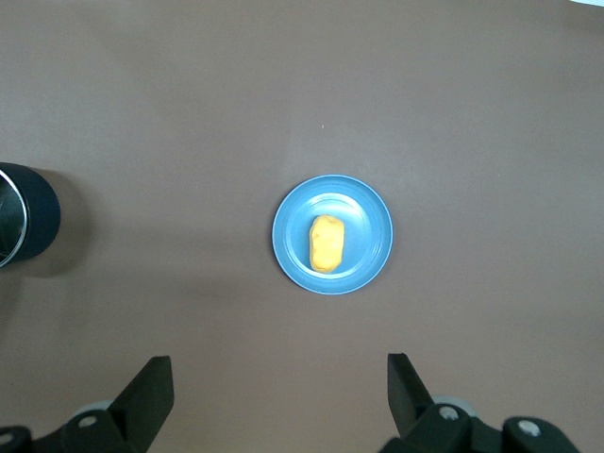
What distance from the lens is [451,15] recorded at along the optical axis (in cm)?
59.6

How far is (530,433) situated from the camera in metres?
0.091

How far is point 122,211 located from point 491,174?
0.624 meters

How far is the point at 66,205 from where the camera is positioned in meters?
0.594

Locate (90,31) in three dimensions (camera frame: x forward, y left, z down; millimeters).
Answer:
(571, 338, -310)

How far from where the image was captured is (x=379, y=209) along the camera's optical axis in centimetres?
60.5

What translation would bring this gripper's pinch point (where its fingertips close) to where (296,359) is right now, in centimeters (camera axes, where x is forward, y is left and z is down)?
(47.0, 0.2, 16.8)

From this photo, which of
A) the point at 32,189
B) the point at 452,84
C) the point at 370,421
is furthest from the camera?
the point at 370,421

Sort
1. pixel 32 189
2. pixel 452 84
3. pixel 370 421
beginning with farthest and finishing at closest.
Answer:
pixel 370 421, pixel 452 84, pixel 32 189

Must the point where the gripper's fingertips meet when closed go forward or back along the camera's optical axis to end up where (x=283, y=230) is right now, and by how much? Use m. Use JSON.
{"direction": "forward", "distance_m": 0.434}

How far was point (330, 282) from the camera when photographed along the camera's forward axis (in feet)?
2.007

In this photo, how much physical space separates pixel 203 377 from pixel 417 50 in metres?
0.659

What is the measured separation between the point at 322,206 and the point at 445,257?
9.18 inches

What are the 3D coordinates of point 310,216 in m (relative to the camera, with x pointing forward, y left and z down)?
(0.607, -0.011, -0.019)

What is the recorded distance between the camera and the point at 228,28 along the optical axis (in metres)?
0.580

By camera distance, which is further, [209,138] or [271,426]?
[271,426]

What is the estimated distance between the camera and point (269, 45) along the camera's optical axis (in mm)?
586

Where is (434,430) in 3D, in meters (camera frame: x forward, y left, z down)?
(0.096, -0.035, 0.054)

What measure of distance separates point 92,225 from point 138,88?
23.6cm

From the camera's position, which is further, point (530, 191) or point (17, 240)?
point (530, 191)

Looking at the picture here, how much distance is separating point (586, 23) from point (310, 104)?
48.2 centimetres

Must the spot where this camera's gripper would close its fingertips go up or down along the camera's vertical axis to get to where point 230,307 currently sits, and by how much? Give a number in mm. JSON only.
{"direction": "down", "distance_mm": 75}

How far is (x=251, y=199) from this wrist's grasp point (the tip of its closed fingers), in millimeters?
462

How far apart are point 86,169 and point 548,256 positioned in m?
0.801

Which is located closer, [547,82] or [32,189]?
[32,189]

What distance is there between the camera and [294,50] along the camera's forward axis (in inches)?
23.17

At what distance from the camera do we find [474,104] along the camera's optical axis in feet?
2.001
